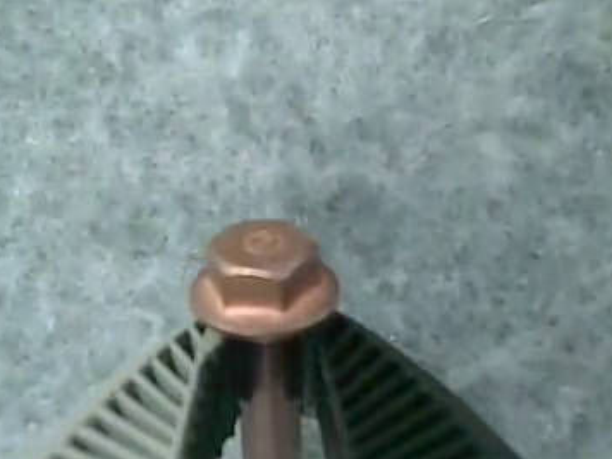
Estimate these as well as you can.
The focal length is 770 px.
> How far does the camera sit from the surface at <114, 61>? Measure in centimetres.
15.6 cm.
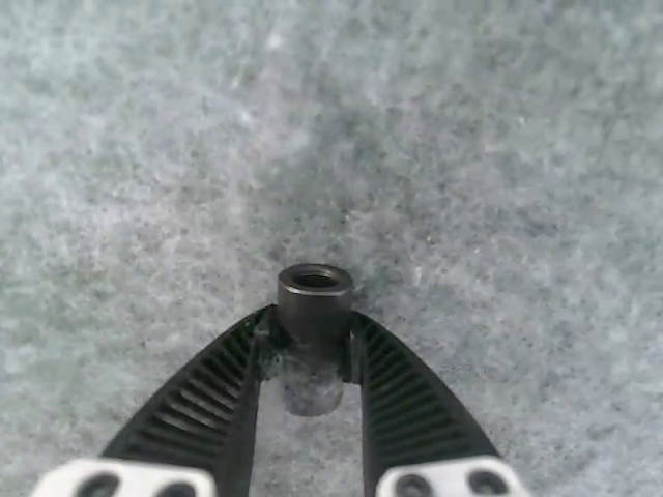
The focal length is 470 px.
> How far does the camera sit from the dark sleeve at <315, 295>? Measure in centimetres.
10.7 cm.
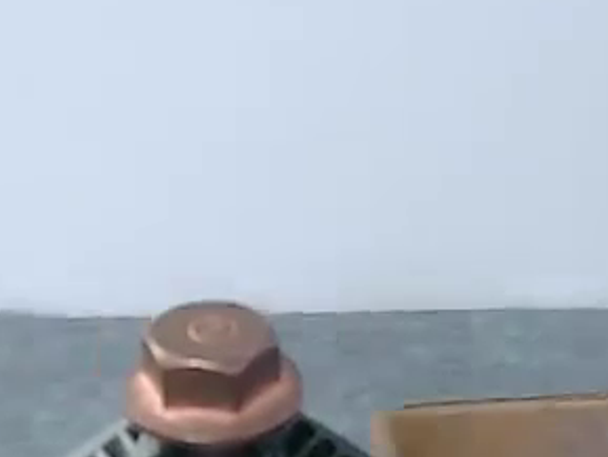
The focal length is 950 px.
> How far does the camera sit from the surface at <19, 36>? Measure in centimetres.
40.7 cm.
